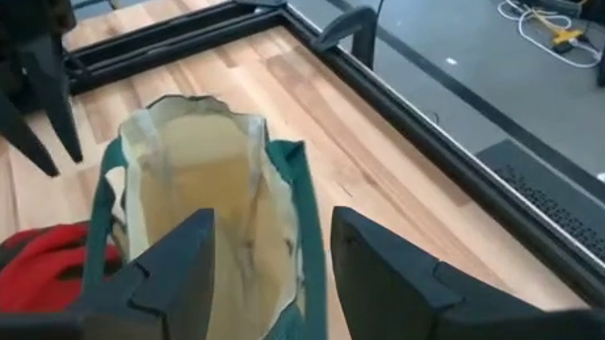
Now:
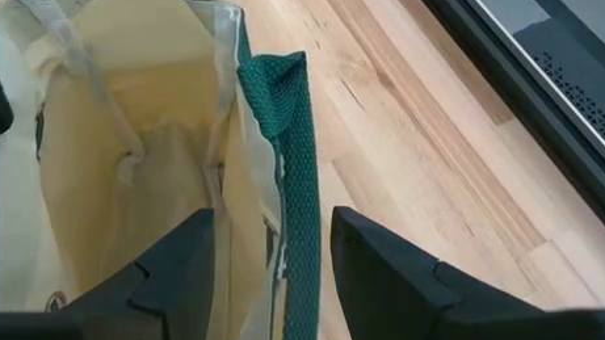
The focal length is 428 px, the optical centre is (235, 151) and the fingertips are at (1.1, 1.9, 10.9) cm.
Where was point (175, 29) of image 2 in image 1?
[221, 136]
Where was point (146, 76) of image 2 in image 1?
[201, 170]
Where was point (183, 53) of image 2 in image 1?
[226, 152]
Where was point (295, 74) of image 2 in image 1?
[299, 153]
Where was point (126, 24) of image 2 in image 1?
[193, 133]
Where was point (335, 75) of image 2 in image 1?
[331, 178]
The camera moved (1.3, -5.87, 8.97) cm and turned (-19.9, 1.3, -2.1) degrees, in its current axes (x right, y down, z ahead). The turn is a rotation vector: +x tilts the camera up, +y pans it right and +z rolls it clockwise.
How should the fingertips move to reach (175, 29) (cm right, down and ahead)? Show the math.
In image 1: (221, 136)
Lens distortion: small
With the camera's turn undone = (221, 136) rotated by (19.9, -1.3, 2.1) degrees = (213, -22)
Parallax in y = -22 − 29 = -51 px
Pixels from centre = -22 − 151 = -173 px
Depth = (focal length × move down − pixels from centre × move ahead) / parallax = (428 × (-5.87) − (-173) × 8.97) / (-51) = (-2512.36 − (-1551.81)) / (-51) = -960.55 / (-51) = 18.8 cm
Right of the camera = (x − centre x) × depth / focal length = (175 − 235) × 18.8 / 428 = -2.6 cm
Down from the camera = (y − centre y) × depth / focal length = (29 − 151) × 18.8 / 428 = -5.4 cm
From the fingertips = (right, down, depth) − fingertips = (-2.6, -5.4, 18.8) − (1.1, 1.9, 10.9) = (-3.7, -7.3, 7.9) cm
Is that point where the fingertips would close? no
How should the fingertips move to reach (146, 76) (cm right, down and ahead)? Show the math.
In image 1: (201, 170)
Lens distortion: small
With the camera's turn undone = (201, 170) rotated by (19.9, -1.3, 2.1) degrees = (191, 16)
Parallax in y = 16 − 76 = -60 px
Pixels from centre = 16 − 151 = -135 px
Depth = (focal length × move down − pixels from centre × move ahead) / parallax = (428 × (-5.87) − (-135) × 8.97) / (-60) = (-2512.36 − (-1210.95)) / (-60) = -1301.41 / (-60) = 21.7 cm
Right of the camera = (x − centre x) × depth / focal length = (146 − 235) × 21.7 / 428 = -4.5 cm
Down from the camera = (y − centre y) × depth / focal length = (76 − 151) × 21.7 / 428 = -3.8 cm
From the fingertips = (right, down, depth) − fingertips = (-4.5, -3.8, 21.7) − (1.1, 1.9, 10.9) = (-5.6, -5.7, 10.8) cm
Is that point where the fingertips would close? no
